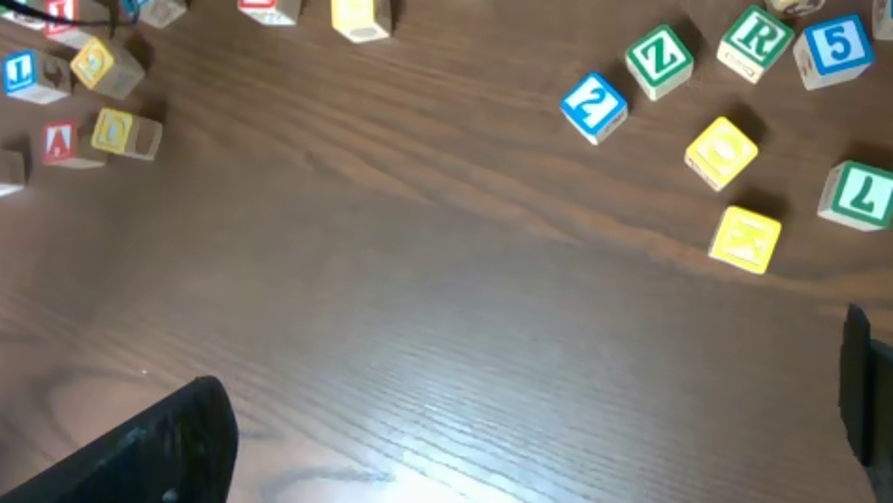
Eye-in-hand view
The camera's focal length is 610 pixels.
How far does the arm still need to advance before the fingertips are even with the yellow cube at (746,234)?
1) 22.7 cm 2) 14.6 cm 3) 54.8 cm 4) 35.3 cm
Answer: 1
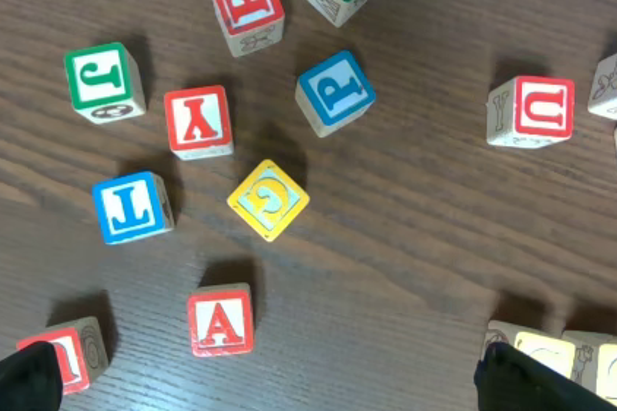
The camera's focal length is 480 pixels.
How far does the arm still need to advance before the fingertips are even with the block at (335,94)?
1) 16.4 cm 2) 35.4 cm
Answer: 1
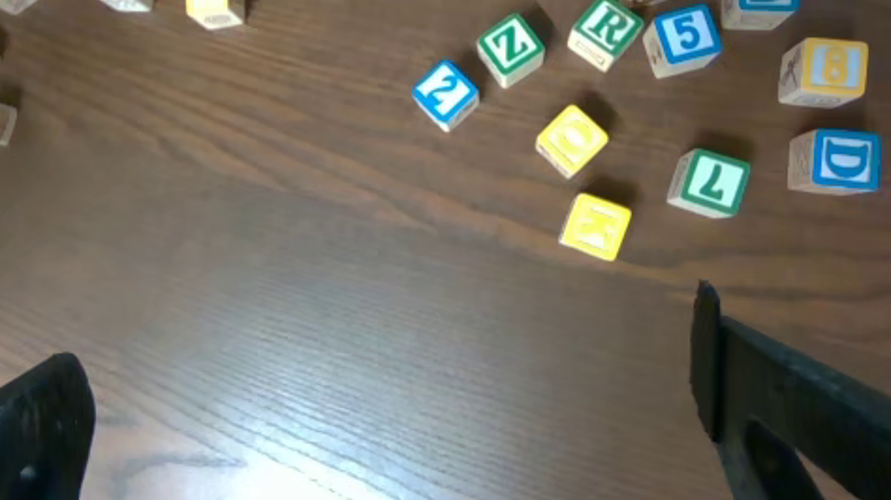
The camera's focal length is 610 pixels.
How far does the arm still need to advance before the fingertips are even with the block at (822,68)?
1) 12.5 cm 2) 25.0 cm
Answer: 2
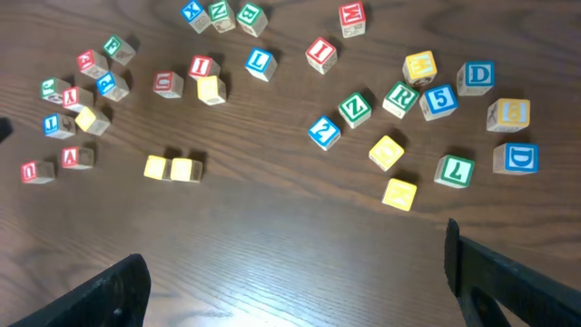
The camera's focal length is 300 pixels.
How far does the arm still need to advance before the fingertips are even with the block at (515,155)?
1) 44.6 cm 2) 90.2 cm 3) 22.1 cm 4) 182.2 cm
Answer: 3
